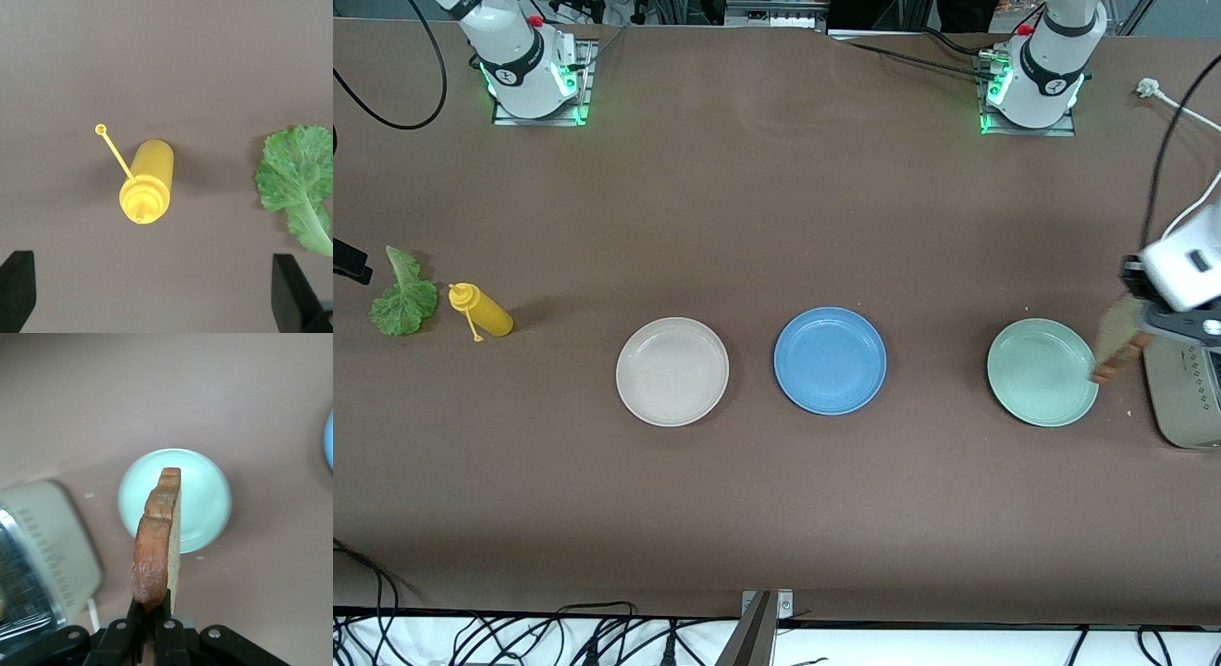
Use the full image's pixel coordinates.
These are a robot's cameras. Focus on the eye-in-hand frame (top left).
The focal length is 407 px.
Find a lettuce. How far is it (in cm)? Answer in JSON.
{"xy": [302, 178], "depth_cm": 49.5}
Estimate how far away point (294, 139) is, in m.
0.49
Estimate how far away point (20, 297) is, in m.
0.14
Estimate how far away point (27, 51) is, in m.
0.49
